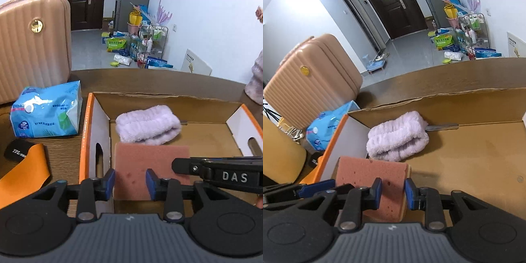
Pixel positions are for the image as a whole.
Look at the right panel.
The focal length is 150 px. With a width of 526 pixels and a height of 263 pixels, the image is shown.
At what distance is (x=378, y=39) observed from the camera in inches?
125.33

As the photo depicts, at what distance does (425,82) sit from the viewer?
0.361 metres

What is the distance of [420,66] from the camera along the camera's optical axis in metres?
2.074

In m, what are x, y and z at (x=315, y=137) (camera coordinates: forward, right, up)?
(0.336, -0.194, -0.010)

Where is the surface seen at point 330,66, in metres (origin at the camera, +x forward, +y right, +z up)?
(0.328, -0.158, 0.166)

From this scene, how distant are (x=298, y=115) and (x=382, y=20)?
431.2cm

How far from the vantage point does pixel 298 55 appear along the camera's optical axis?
10.55 inches

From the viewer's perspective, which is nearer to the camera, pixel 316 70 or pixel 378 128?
pixel 378 128

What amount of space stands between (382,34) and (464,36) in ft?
8.627

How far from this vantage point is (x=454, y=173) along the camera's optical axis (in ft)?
0.619

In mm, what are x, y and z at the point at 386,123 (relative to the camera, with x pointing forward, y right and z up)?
(250, -13, 13)

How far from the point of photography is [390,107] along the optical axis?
0.242 m

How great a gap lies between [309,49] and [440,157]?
0.360m

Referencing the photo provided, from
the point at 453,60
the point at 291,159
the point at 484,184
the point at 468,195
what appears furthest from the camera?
the point at 453,60

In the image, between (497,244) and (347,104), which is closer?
(497,244)

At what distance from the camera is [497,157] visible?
0.569 ft

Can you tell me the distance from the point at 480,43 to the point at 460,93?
1796mm

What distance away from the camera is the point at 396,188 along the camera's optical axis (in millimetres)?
142

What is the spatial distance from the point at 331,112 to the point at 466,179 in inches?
12.79

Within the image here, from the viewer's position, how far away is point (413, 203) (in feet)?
0.290

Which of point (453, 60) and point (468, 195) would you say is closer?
point (468, 195)

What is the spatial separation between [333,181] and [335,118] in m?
0.157

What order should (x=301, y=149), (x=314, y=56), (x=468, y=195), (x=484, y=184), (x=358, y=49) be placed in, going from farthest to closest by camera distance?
(x=358, y=49), (x=301, y=149), (x=314, y=56), (x=484, y=184), (x=468, y=195)
